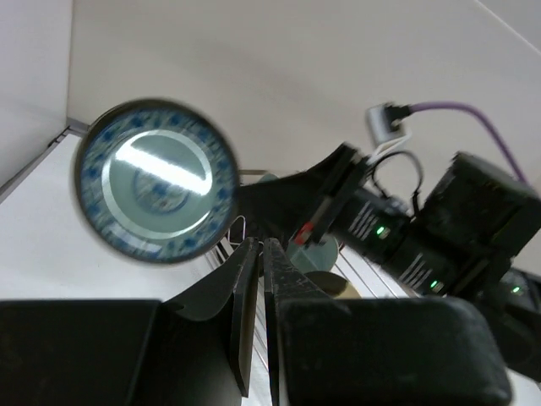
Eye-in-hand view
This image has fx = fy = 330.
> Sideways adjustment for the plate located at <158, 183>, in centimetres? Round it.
10 centimetres to the left.
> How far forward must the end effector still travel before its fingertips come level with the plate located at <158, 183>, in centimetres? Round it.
13 centimetres.
